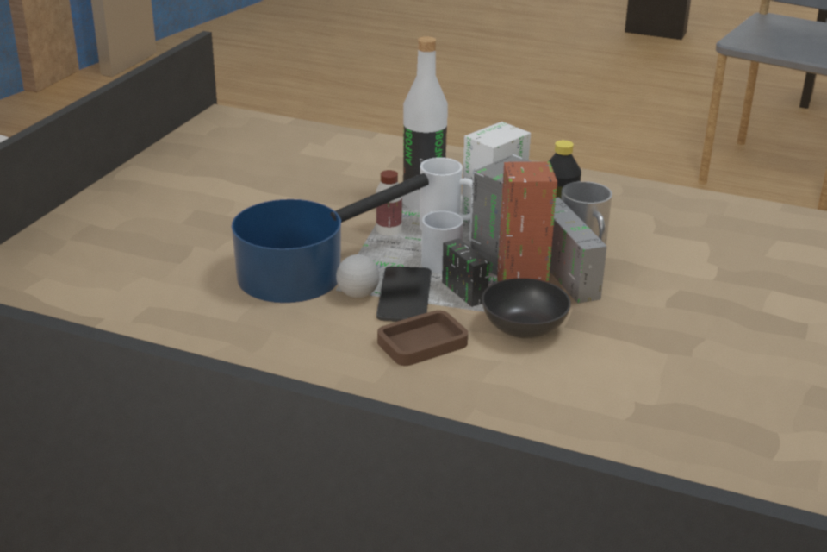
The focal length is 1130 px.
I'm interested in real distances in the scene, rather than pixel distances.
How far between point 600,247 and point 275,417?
710 mm

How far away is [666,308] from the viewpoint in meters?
1.735

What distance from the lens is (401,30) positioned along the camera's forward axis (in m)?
4.933

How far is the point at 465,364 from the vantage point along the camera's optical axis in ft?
5.241

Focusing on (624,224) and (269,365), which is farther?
(624,224)

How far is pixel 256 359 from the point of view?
160.1 cm

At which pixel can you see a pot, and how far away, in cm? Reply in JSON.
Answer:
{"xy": [298, 229], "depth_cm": 185.2}

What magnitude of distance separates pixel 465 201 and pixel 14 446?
889mm

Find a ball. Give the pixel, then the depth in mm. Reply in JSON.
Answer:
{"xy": [357, 276], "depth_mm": 1706}

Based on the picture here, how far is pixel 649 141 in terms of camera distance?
12.877ft

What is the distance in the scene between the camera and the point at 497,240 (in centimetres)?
178.3

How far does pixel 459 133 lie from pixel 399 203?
6.880 ft

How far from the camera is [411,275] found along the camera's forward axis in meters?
1.794

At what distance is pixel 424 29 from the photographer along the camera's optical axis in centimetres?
494.8

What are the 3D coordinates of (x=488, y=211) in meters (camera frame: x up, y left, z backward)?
(0.101, -0.117, -1.776)

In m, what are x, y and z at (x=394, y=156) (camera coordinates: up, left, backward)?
(0.233, 0.036, -2.209)

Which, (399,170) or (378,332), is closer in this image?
(378,332)

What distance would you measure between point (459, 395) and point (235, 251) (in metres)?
0.444

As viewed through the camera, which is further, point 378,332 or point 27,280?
point 27,280
